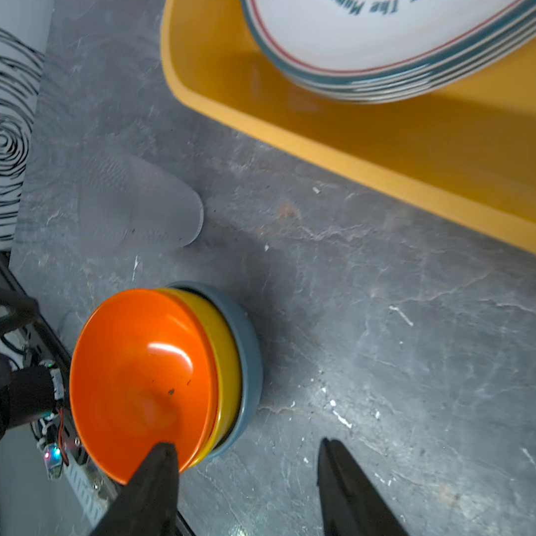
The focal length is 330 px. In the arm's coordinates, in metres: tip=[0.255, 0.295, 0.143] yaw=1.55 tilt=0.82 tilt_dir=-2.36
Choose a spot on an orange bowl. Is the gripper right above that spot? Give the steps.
Orange bowl: pixel (144, 391)
Spot straight below the gripper: (376, 367)
Gap right in the picture ≈ -0.154 m
Gap up in the picture ≈ -0.027 m
Picture right, in the arm's axes = (cos(yaw), sin(yaw)) = (cos(1.55), sin(1.55)) = (0.021, 1.000)
Picture up, in the arm's axes = (-sin(yaw), cos(yaw)) = (-1.000, 0.021)
Move = gap right × picture right + gap up × picture up = -0.154 × (0.021, 1.000) + (-0.027) × (-1.000, 0.021) = (0.024, -0.155) m
Target = tip + move = (0.255, 0.295) + (0.024, -0.155) = (0.279, 0.140) m
Distance to move = √(0.024² + (-0.155)²) = 0.157 m
Lined up (within 0.02 m)? 0.157 ≥ 0.02, so no
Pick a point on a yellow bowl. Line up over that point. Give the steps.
Yellow bowl: pixel (208, 314)
Spot straight below the gripper: (376, 367)
Gap right in the picture ≈ -0.087 m
Gap up in the picture ≈ 0.029 m
Picture right, in the arm's axes = (cos(yaw), sin(yaw)) = (cos(1.55), sin(1.55)) = (0.021, 1.000)
Picture up, in the arm's axes = (-sin(yaw), cos(yaw)) = (-1.000, 0.021)
Move = gap right × picture right + gap up × picture up = -0.087 × (0.021, 1.000) + 0.029 × (-1.000, 0.021) = (-0.031, -0.086) m
Target = tip + move = (0.255, 0.295) + (-0.031, -0.086) = (0.224, 0.209) m
Distance to move = √((-0.031)² + (-0.086)²) = 0.091 m
Lined up already (within 0.02 m)? 0.091 ≥ 0.02, so no
